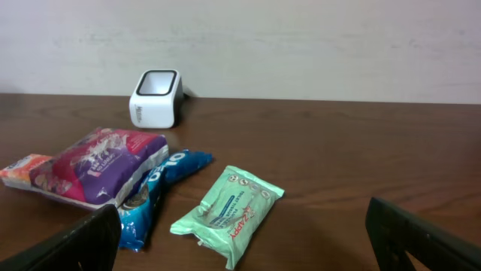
Operator: Numbering them 1 and 2 from the right in this photo, which gets number 1, the green pack or the orange packet at 13,174?
Robot: The green pack.
Operator: Between the green pack and the orange packet at 13,174, which would max() with key set to pixel x return, the green pack or the orange packet at 13,174?
Robot: The green pack.
